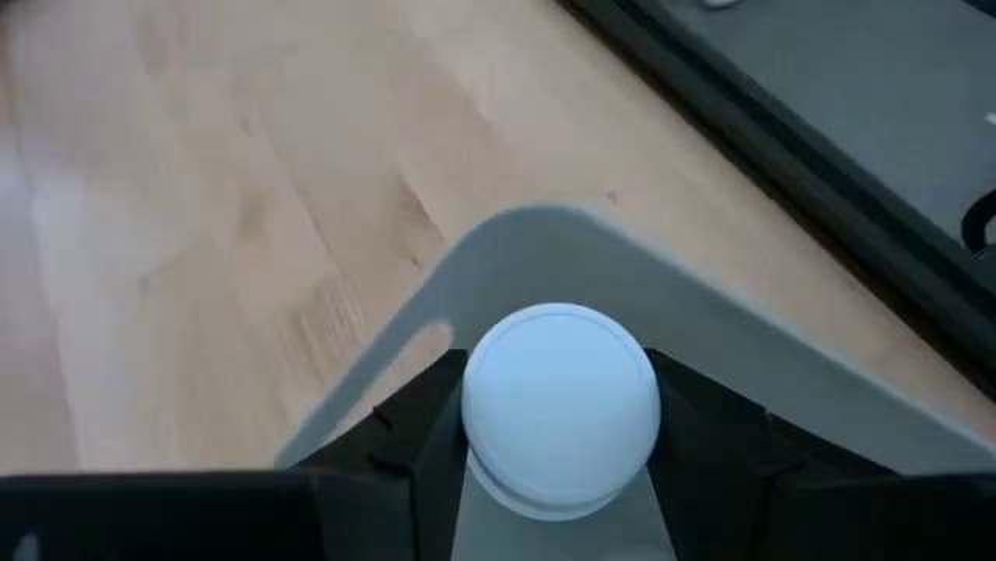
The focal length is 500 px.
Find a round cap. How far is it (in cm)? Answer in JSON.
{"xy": [562, 402], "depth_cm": 8.3}
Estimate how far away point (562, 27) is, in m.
0.243
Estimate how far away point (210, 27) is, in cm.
31.3
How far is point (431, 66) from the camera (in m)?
0.255
